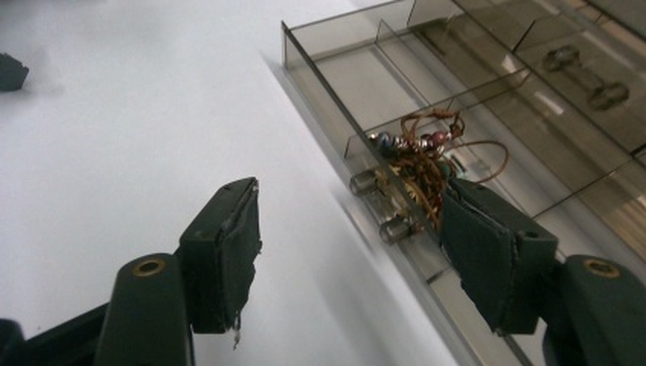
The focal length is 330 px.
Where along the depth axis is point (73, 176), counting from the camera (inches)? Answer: 6.2 in.
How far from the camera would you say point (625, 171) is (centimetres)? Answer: 18.4 cm.
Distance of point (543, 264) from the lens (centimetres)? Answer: 6.6 cm.
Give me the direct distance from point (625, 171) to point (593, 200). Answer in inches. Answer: 1.3 in.
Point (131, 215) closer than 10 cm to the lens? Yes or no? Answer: No.
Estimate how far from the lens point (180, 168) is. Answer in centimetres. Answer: 16.5 cm.
